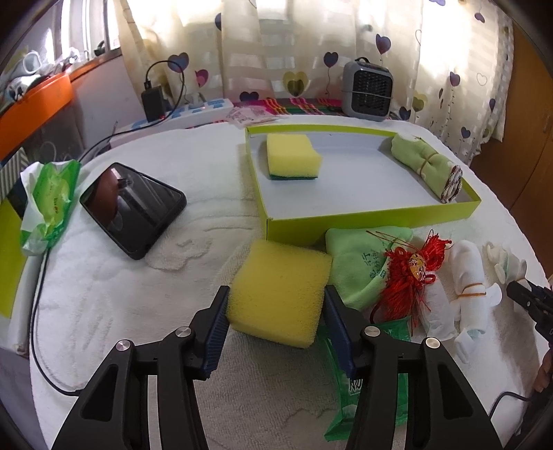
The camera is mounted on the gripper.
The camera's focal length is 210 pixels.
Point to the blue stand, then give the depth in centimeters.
Can't see any blue stand.
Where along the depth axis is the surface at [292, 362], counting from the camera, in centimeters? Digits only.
11.4
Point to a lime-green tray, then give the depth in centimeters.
[373, 218], 14.6 centimeters
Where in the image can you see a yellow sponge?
[280, 291]
